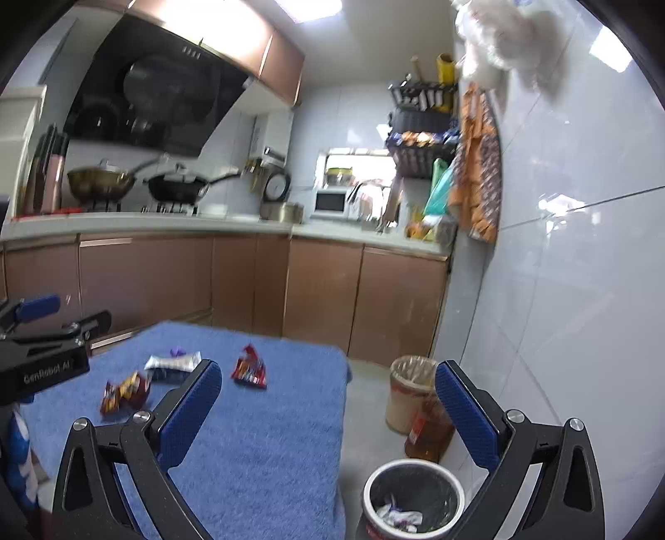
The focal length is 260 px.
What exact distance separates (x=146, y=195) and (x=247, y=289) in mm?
792

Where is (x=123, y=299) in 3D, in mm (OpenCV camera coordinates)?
(-652, 32, 622)

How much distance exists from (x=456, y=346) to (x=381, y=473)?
744 millimetres

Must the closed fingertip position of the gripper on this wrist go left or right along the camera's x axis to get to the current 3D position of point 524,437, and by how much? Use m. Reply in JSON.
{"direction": "right", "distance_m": 0.059}

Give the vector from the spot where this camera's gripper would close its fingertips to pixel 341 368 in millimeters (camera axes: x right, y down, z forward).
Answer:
(30, 157, 481)

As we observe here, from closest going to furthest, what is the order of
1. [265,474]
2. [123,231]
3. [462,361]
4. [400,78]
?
[265,474], [123,231], [462,361], [400,78]

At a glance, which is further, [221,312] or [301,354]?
[221,312]

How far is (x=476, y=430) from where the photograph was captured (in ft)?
0.23

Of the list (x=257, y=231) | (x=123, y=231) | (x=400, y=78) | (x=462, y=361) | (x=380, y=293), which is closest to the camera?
(x=123, y=231)

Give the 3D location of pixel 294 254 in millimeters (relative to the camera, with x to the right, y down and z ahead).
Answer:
(-204, -207, 1501)

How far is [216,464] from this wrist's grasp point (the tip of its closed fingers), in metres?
0.30

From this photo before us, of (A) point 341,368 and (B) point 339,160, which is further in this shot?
(B) point 339,160

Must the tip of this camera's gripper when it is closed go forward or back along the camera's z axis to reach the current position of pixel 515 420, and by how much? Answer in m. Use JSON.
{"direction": "back", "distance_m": 0.069}

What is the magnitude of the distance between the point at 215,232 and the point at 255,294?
43.4 centimetres

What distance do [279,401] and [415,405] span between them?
2.181 ft

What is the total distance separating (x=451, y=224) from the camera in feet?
3.19

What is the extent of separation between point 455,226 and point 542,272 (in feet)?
2.14

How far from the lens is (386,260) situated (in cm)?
129.6

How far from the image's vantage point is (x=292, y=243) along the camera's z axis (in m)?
1.49

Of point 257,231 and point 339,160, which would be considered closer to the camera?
point 257,231

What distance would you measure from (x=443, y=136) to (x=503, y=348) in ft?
3.63

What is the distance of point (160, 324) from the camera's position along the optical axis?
680 millimetres

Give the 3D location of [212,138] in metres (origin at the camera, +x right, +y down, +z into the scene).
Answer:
(-0.775, -1.008, 1.360)

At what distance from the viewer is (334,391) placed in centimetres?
50.9

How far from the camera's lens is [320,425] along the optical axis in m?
0.40

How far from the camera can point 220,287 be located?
41.33 inches

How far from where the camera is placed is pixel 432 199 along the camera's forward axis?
100.5 cm
